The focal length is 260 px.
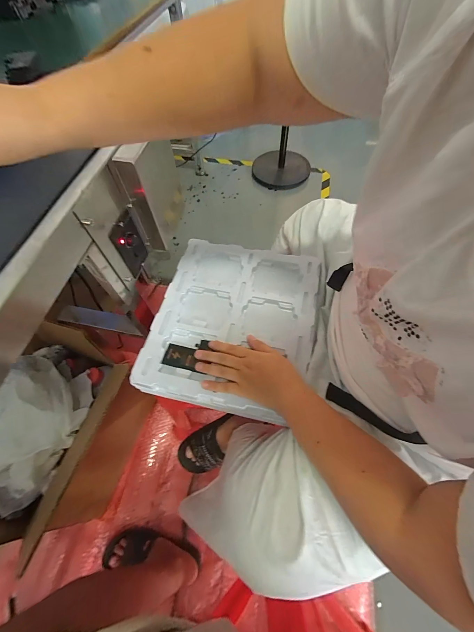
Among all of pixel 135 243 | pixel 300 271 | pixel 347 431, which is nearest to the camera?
pixel 347 431

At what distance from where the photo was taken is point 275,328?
462 mm

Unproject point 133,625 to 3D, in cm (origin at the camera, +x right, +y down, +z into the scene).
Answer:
(-12.9, 38.7, 32.5)

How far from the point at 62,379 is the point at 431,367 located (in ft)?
2.549

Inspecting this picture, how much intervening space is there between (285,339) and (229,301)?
0.129 m

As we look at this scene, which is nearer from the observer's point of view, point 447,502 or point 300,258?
point 447,502

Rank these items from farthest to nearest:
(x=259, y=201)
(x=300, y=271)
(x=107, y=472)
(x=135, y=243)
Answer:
1. (x=259, y=201)
2. (x=107, y=472)
3. (x=300, y=271)
4. (x=135, y=243)

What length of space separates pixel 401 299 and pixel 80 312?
2.039 ft

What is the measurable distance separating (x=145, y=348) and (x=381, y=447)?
358 millimetres

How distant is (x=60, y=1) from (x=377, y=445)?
142.3 centimetres

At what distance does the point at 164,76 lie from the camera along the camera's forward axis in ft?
0.714

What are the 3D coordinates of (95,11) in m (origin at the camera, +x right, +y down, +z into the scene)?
(-0.477, -1.028, 0.879)

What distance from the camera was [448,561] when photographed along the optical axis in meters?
0.186

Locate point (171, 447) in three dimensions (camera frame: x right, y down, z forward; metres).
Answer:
(-0.213, 0.424, 0.842)

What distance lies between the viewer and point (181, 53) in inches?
8.47

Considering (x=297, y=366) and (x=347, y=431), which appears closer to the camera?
(x=347, y=431)

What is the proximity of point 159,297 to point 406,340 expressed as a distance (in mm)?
1012

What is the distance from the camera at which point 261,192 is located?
4.762 ft

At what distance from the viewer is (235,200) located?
4.787 feet

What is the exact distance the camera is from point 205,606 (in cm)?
66.4

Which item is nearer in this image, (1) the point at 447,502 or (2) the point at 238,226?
(1) the point at 447,502

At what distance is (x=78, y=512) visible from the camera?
25.66 inches

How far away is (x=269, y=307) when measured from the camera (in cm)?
49.6
